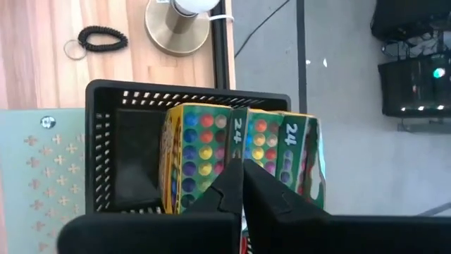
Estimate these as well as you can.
The yellow-and-green crayon box at (254,124) stays put while the lamp is moved to it. Is that move closer to the camera or farther from the camera?

closer

Moving the lamp horizontally to reach the yellow-and-green crayon box at (254,124): right or left?

right

In image coordinates, must the yellow-and-green crayon box at (254,124) move up or down to reach the lamp?

up

